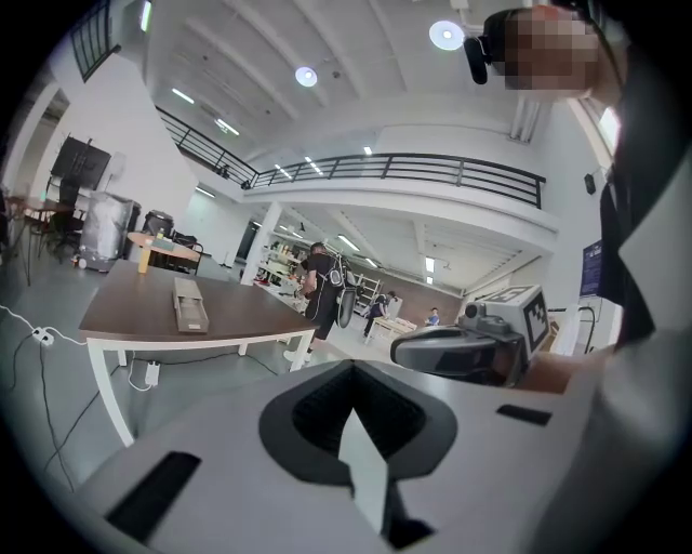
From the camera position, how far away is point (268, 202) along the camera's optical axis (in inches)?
153.90

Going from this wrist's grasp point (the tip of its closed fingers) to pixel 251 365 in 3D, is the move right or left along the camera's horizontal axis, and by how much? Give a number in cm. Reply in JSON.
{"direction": "left", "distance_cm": 97.4}

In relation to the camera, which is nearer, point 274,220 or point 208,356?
point 208,356

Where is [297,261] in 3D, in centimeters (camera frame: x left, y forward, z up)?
(95.3, 298.9, 32.1)

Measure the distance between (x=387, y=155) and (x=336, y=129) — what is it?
2783 millimetres

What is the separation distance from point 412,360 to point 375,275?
6628 millimetres

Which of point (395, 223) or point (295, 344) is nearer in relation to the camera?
point (295, 344)

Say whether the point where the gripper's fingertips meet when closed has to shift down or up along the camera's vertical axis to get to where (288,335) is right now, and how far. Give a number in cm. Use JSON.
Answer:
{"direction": "down", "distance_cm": 28.1}

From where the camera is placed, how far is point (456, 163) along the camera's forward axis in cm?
207.0

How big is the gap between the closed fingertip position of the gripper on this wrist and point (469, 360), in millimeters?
116

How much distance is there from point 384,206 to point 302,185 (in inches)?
76.13

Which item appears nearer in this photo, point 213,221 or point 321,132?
point 321,132

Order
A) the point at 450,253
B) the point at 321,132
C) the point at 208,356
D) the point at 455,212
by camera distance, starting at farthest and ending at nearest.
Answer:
1. the point at 321,132
2. the point at 450,253
3. the point at 455,212
4. the point at 208,356

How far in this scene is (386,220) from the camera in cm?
334.1

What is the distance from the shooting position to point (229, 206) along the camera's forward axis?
5.28 metres

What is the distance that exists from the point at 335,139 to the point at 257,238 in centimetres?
406.7

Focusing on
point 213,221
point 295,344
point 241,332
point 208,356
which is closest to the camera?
point 241,332

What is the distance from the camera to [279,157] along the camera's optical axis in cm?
599.5

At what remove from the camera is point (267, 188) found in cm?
387.1

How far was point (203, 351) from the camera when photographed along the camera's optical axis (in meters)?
1.20

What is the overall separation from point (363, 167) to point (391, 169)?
0.72 m

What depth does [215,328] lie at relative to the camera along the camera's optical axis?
55.7 cm

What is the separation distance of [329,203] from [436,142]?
240.5cm

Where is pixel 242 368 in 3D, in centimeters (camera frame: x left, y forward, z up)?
(99.9, 127.6, -85.1)

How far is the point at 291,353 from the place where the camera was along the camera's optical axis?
6.412 feet

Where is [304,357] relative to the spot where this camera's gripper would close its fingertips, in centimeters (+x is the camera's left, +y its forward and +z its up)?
(34.1, 103.0, -54.3)

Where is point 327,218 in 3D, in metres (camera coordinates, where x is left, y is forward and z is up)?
(0.629, 4.586, 1.760)
